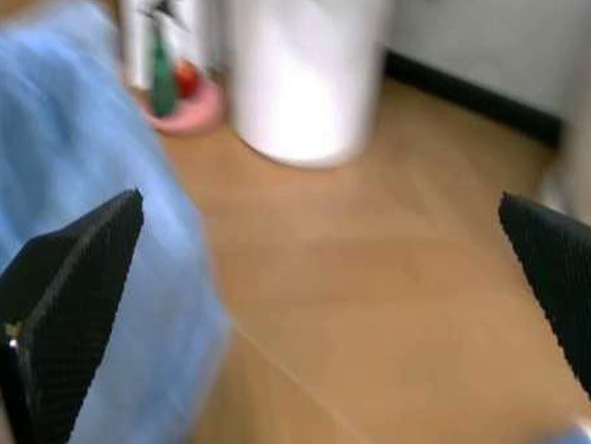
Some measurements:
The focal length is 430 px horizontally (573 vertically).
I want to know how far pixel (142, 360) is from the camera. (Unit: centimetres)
36.5 cm from the camera.
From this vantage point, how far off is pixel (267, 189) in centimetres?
About 93.6 cm.
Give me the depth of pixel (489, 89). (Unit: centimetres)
Somewhere near 116.0 cm.
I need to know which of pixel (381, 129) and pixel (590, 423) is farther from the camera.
Pixel (381, 129) is deeper.
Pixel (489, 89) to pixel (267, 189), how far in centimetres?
It comes to 66.0 cm.
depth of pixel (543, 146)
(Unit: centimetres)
Around 112.6 cm.
